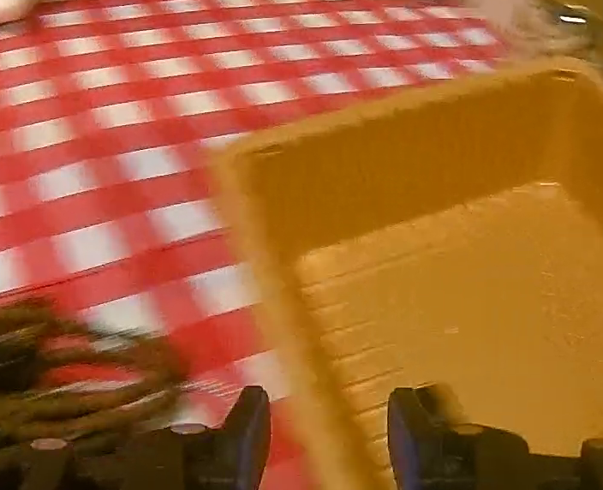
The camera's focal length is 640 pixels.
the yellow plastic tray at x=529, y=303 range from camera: 12.0 inches
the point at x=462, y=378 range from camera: 11.0 inches
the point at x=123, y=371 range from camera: 10.4 inches
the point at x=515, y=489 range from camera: 3.1 inches
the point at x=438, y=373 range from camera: 11.0 inches
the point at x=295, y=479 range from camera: 9.4 inches
